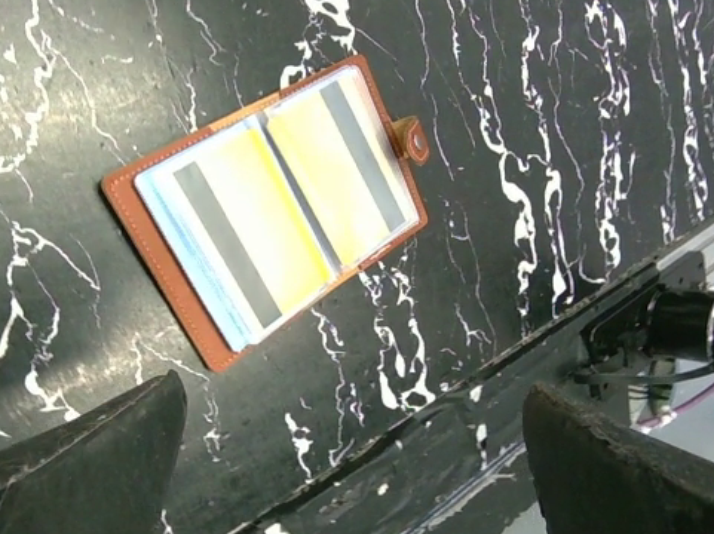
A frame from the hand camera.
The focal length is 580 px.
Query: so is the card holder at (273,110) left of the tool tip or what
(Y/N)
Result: Y
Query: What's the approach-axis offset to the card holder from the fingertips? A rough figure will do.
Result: 18 centimetres
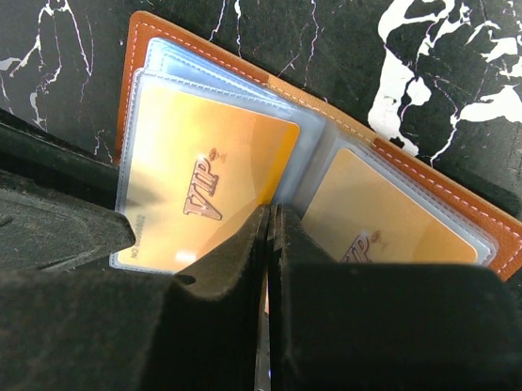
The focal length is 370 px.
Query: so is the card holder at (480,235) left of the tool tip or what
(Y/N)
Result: N
